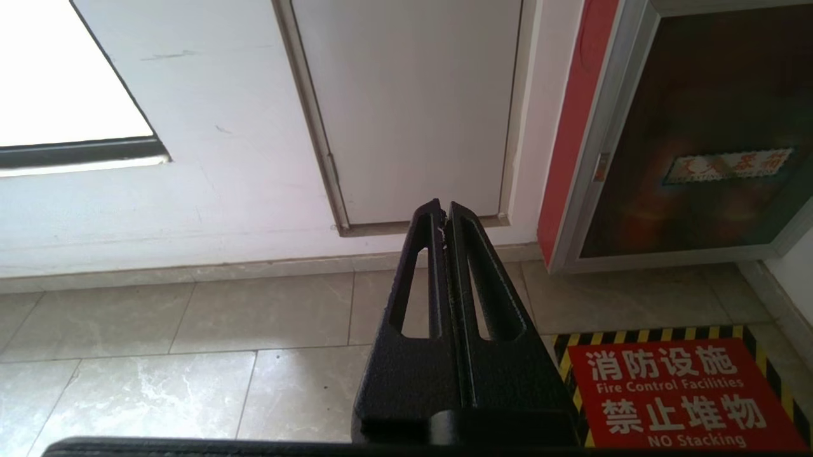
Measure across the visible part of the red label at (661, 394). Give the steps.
Real size ≈ 51.9 cm
Opposite edges: (580, 394), (774, 394)
Apparent size = 774 − 580 = 194 px
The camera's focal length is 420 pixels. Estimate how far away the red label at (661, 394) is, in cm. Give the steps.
Depth = focal length × real size / apparent size = 420 × 51.9 / 194 = 112.4 cm
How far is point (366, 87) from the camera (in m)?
1.054
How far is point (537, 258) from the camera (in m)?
1.495
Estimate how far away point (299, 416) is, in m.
1.202
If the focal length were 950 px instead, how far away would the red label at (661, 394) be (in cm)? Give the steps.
Depth = focal length × real size / apparent size = 950 × 51.9 / 194 = 254.1 cm
